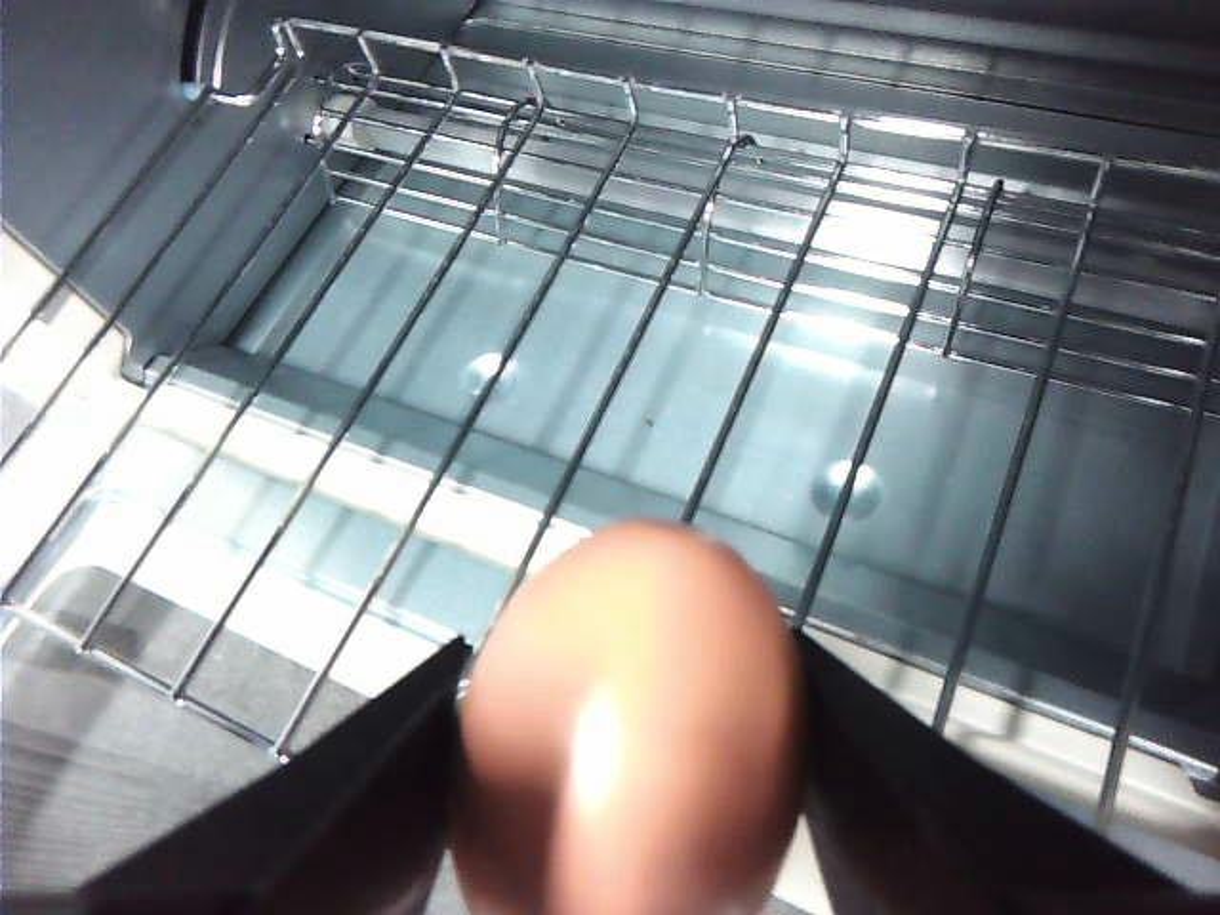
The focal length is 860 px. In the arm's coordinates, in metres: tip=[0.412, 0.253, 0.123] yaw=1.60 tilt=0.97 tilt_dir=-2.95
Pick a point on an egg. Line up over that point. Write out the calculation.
Egg: at (633, 742)
Where the gripper would land: (632, 661)
Gap right in the image ~ 0.007 m
Gap up in the image ~ -0.020 m
Image right, in the arm's axes = (cos(yaw), sin(yaw)) = (cos(1.60), sin(1.60)) = (-0.029, 1.000)
Image up, in the arm's axes = (-sin(yaw), cos(yaw)) = (-1.000, -0.029)
Move = gap right * image right + gap up * image up = 0.007 * (-0.029, 1.000) + (-0.020) * (-1.000, -0.029) = (0.020, 0.008) m
New position = tip + move = (0.412, 0.253) + (0.020, 0.008) = (0.432, 0.261) m
Length of the move = sqrt(0.020**2 + 0.008**2) = 0.022 m
Lined up to begin with (within 0.02 m)? 0.022 >= 0.02, so no
